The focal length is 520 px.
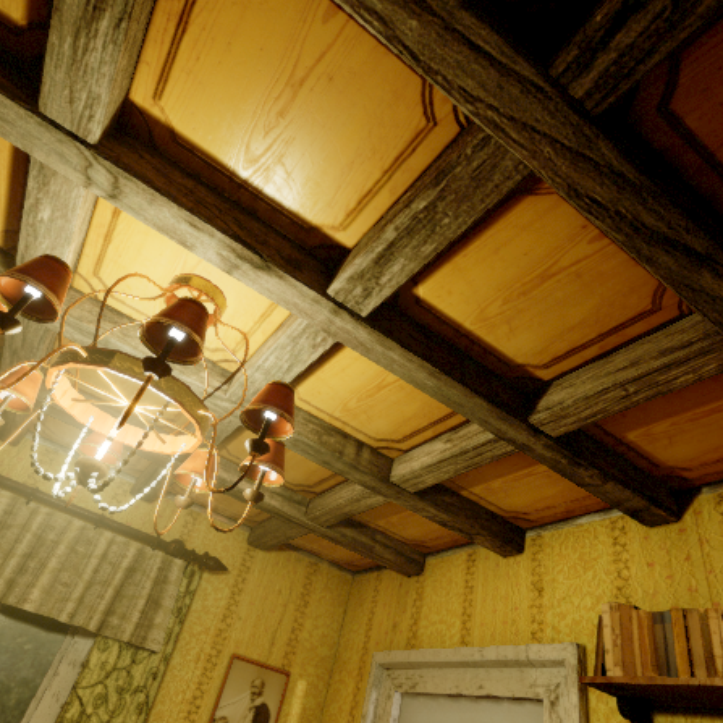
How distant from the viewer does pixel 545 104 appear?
972 mm

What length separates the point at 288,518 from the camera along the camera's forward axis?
3.11m

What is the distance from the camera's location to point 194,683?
323 cm

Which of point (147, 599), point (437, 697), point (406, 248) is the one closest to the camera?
point (406, 248)

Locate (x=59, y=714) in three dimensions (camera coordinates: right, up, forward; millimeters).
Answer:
(-1560, -1820, 2857)

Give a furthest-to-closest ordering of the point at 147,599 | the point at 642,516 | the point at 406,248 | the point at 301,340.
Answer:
the point at 147,599 → the point at 642,516 → the point at 301,340 → the point at 406,248

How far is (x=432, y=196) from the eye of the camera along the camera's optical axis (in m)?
1.21

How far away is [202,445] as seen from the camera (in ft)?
8.56

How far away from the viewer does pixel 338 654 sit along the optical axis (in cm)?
372

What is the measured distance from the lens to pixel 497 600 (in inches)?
108

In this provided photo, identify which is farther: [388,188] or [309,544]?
[309,544]

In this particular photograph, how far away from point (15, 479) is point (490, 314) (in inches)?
118

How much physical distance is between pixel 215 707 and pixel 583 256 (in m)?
3.31

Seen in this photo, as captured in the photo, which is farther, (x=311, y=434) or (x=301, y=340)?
(x=311, y=434)

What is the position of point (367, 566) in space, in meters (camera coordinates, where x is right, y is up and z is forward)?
(0.06, -1.50, 3.91)

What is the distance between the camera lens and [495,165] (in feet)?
3.64

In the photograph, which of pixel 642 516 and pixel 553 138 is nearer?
pixel 553 138

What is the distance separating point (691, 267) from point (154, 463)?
290 cm

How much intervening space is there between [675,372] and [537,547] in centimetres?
151

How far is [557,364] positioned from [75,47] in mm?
1588

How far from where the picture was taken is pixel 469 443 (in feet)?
6.73

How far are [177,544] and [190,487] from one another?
162cm

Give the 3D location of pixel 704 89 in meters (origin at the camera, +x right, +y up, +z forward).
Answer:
(0.70, 0.55, 0.99)
